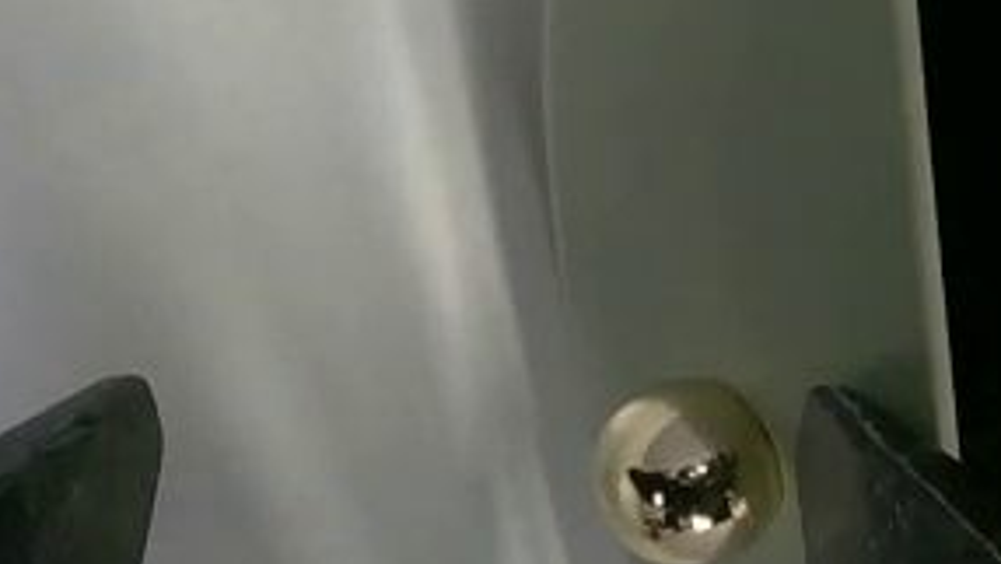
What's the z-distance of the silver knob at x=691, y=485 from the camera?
15.0 cm

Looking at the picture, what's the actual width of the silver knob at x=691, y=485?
2.0 cm

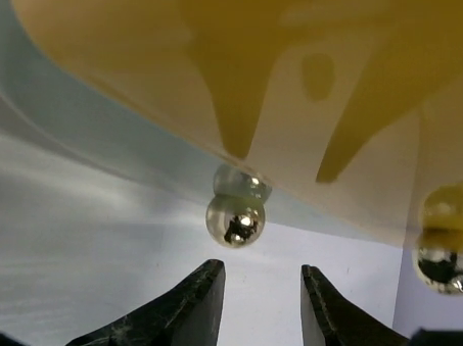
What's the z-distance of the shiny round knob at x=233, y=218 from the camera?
14.9 cm

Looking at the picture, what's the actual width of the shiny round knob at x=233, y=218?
2.3 cm

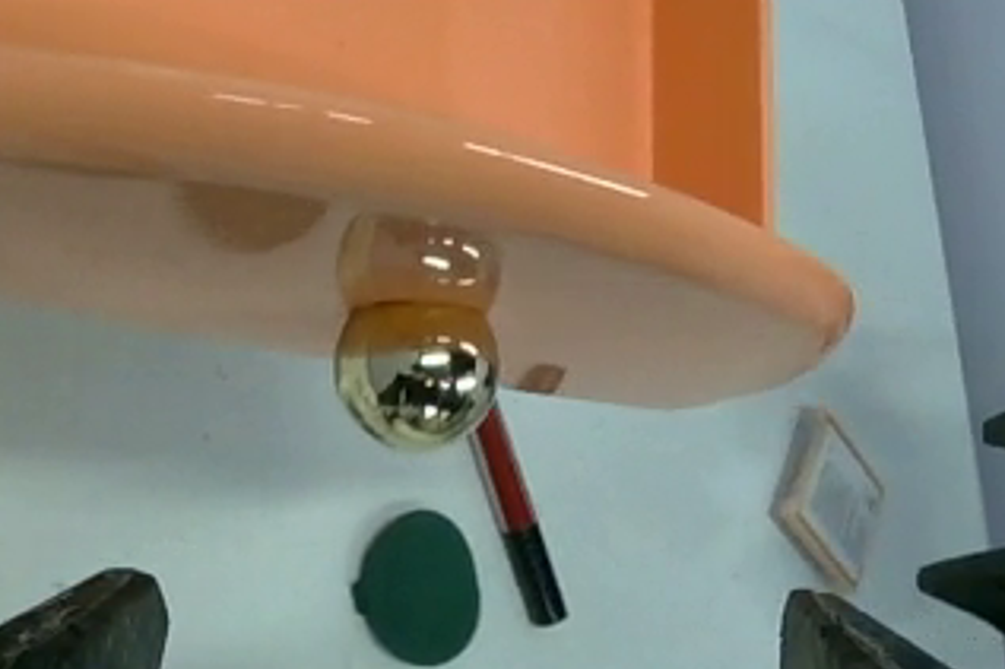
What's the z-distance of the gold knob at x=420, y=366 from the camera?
16.4 cm

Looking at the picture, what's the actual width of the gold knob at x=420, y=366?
2.2 cm

